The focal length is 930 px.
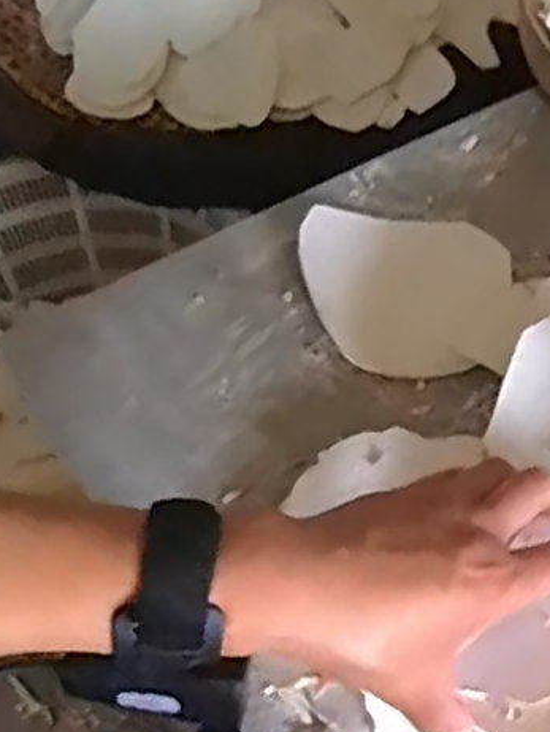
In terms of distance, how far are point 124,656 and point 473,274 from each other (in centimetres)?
35.2

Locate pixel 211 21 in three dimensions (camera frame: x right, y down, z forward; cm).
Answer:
(-7.1, -40.4, 113.0)

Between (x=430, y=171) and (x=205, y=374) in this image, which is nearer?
(x=205, y=374)

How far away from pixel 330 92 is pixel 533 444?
2.433ft

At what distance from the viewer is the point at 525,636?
15.45 inches

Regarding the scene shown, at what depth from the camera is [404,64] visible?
1083mm

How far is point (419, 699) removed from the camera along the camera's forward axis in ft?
1.147

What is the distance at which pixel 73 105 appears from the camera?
1162mm

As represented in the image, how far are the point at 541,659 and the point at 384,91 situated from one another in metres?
0.832

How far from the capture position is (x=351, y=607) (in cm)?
32.8

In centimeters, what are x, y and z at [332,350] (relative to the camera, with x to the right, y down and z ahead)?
(3.6, -0.9, 57.0)

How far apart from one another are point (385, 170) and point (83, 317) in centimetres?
23.3

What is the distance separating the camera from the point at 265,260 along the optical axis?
611 millimetres

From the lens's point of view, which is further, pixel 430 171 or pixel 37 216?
pixel 37 216

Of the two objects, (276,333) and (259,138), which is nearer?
(276,333)

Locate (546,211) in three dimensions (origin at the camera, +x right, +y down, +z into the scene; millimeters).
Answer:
(188, -107, 633)

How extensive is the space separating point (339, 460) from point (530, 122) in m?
0.337

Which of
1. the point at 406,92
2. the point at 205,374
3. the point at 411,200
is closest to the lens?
the point at 205,374

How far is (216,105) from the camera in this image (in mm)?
1118

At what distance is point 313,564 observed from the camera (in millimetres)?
329

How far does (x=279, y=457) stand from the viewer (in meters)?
0.528

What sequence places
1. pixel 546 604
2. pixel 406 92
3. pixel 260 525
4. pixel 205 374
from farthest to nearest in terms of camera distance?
pixel 406 92
pixel 205 374
pixel 546 604
pixel 260 525

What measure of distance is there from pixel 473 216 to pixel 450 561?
344mm
